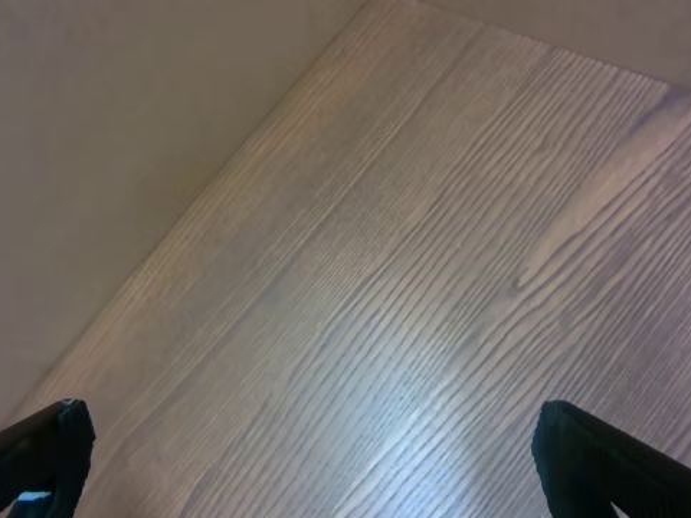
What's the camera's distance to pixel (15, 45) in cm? 35.7
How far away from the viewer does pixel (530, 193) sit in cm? 47.8
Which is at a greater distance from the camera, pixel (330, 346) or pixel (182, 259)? pixel (182, 259)
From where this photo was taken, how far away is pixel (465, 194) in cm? 49.6
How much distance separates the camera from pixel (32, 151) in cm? 41.3
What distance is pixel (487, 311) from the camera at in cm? 45.0
